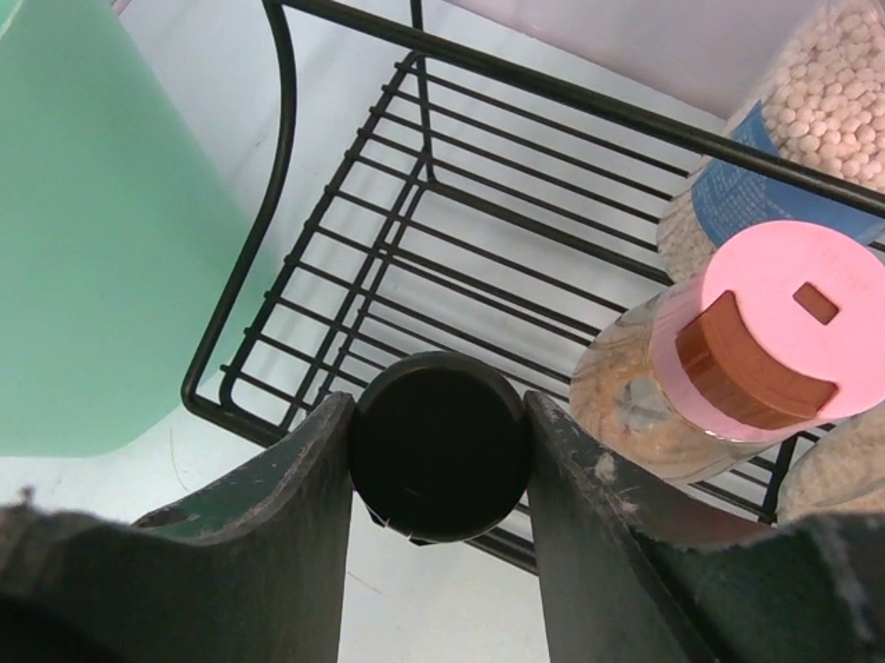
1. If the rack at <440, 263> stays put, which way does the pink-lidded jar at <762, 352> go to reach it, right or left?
left
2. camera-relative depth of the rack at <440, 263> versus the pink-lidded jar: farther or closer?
farther
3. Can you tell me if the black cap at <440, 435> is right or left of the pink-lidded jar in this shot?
left
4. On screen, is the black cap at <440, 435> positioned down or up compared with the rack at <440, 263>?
down
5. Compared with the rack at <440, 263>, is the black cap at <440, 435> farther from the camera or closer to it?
closer
